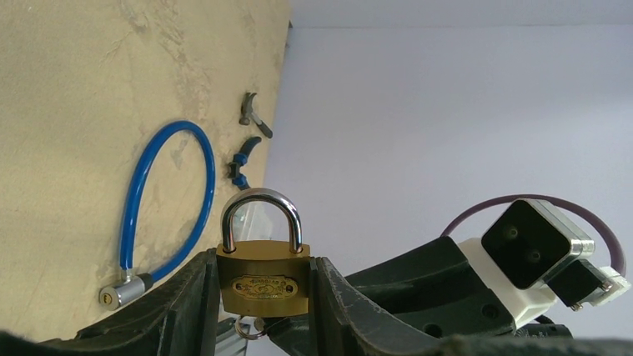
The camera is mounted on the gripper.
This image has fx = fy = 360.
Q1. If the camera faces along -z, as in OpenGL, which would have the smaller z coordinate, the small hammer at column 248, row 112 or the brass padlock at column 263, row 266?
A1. the small hammer

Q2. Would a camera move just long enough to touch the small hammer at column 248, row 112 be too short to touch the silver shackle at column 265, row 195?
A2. no

